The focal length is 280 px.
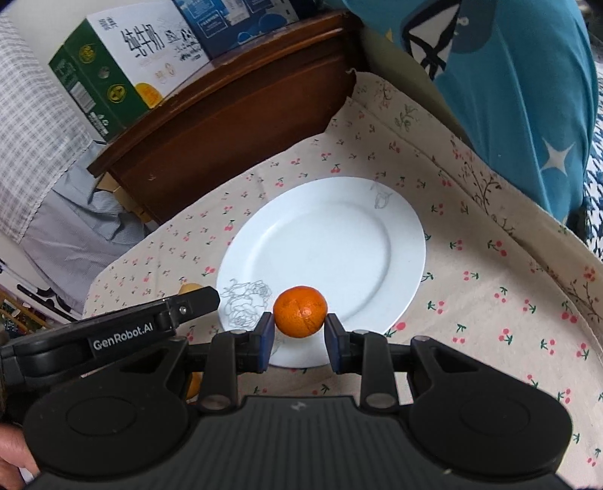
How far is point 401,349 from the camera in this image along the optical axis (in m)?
0.091

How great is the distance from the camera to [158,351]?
79mm

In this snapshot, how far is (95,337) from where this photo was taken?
0.283ft

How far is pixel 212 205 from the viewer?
15.68 inches

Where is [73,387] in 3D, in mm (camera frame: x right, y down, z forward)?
(-58, 34, 49)

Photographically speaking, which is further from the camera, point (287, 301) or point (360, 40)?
point (360, 40)

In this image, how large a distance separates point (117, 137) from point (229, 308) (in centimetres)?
33.6

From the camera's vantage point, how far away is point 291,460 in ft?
0.131

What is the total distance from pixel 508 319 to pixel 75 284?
0.883 meters

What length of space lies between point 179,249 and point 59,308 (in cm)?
74.5

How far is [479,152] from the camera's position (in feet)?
0.496

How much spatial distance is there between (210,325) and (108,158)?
0.337 metres

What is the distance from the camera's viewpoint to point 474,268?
18.9 cm

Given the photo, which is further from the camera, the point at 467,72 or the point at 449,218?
the point at 449,218

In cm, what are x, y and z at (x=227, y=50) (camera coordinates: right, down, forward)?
(-15.5, -44.6, 48.5)

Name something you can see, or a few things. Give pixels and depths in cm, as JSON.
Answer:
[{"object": "orange", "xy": [300, 311], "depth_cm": 14.2}, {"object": "green carton", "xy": [109, 75], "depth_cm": 27.2}]

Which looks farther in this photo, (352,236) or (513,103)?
(352,236)

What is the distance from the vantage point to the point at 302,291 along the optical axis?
0.152 m
